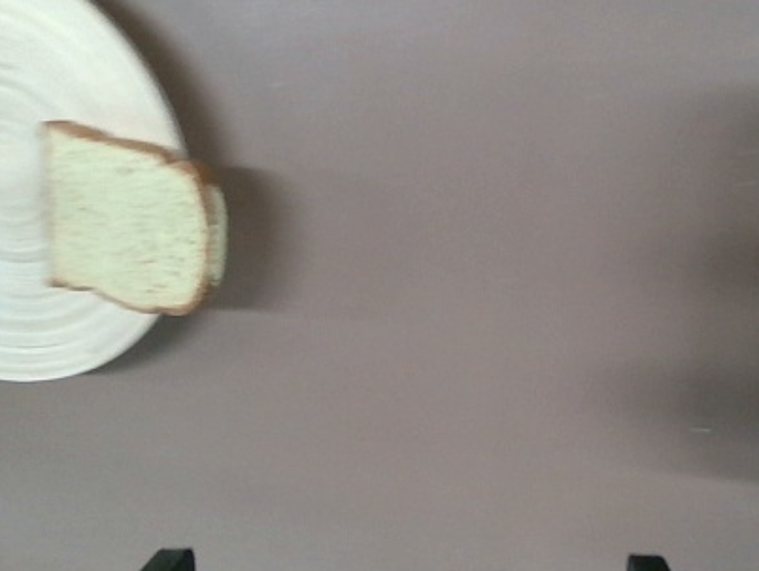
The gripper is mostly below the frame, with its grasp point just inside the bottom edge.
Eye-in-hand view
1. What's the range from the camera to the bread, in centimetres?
47.7 centimetres
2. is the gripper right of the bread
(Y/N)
Y
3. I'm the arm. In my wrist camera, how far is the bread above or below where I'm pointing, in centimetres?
8.4 centimetres up
